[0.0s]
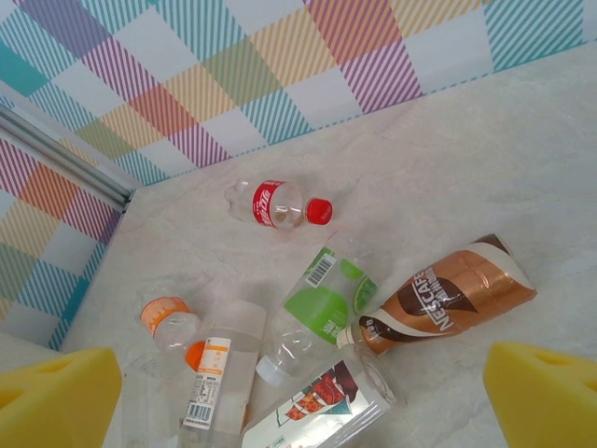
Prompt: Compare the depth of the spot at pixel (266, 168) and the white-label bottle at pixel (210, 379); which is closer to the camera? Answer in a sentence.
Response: That would be the white-label bottle at pixel (210, 379).

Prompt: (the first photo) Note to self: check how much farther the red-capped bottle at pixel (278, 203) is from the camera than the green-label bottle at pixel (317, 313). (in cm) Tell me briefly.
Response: 10.8 centimetres, approximately.

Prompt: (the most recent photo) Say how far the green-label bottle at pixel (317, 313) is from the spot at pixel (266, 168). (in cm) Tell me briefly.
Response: Estimated: 31.1 centimetres.

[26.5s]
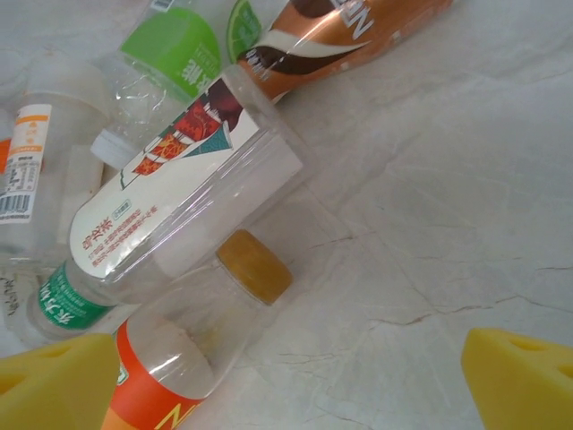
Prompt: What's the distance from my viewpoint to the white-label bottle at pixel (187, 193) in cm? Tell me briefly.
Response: Approximately 16.4 centimetres.

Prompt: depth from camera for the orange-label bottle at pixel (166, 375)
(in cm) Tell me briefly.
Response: Around 16.0 centimetres.

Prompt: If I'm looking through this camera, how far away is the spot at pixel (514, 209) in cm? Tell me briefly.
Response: Estimated at 17.1 centimetres.

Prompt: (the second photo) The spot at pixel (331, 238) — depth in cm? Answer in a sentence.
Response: The depth is 19.9 centimetres.

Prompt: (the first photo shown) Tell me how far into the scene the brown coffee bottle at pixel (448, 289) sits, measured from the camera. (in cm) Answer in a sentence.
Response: I'd say 27.9 centimetres.

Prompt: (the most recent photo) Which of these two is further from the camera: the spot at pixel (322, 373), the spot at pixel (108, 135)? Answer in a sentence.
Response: The spot at pixel (108, 135), it's more distant.

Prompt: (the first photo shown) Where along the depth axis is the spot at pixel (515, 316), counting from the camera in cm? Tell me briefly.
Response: About 29.8 centimetres.

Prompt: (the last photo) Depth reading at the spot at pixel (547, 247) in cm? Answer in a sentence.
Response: I'd estimate 16.2 centimetres.

